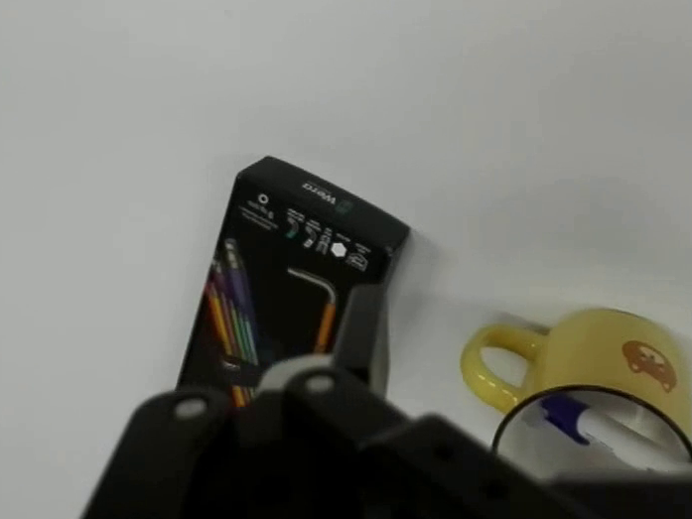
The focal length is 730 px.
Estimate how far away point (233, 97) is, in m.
0.411
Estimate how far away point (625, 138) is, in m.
0.359
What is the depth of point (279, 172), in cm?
40.4
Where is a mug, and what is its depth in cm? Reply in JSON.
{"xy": [603, 389], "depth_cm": 31.9}
